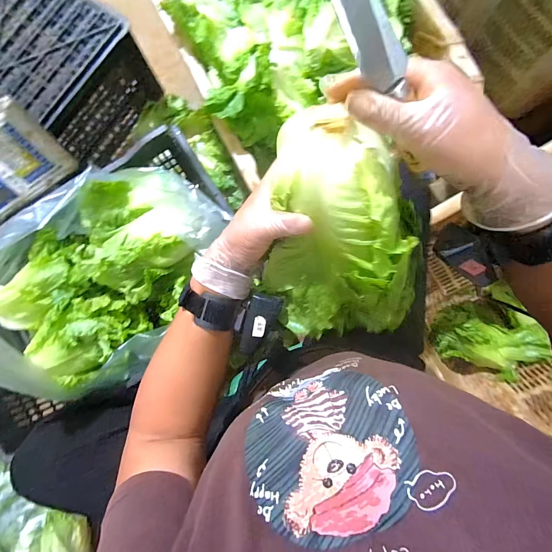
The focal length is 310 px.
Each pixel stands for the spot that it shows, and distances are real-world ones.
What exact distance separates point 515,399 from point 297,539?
700mm

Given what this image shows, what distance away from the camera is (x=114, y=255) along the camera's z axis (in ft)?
1.80

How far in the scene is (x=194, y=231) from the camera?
1.384 feet

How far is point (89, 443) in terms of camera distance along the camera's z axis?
0.51 m

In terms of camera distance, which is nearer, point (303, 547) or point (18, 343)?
point (303, 547)

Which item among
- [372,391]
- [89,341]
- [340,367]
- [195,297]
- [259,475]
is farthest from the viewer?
[89,341]

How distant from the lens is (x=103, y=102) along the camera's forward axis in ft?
2.75

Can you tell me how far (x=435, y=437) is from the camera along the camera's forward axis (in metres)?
0.21

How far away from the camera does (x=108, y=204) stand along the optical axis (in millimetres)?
628

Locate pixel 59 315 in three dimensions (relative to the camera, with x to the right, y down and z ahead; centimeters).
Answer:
(-38.9, 7.1, 55.2)

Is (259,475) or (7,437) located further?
(7,437)

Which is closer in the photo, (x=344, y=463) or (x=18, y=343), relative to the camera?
(x=344, y=463)

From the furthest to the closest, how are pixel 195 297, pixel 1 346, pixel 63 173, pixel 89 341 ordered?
pixel 63 173 → pixel 89 341 → pixel 1 346 → pixel 195 297

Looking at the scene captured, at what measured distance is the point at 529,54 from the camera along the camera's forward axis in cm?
58.8

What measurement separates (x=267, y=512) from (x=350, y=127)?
0.914 feet

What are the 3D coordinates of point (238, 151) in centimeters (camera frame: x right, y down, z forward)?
(-6.9, -22.9, 56.3)

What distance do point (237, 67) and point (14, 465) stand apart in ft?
2.50

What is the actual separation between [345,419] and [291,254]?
6.04 inches

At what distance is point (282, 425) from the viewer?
25.5cm

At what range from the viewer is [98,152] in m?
0.92

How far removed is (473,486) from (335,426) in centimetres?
9.5

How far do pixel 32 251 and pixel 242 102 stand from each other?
20.74 inches

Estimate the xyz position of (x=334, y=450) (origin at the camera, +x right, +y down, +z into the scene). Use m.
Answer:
(0.045, 0.132, 0.233)
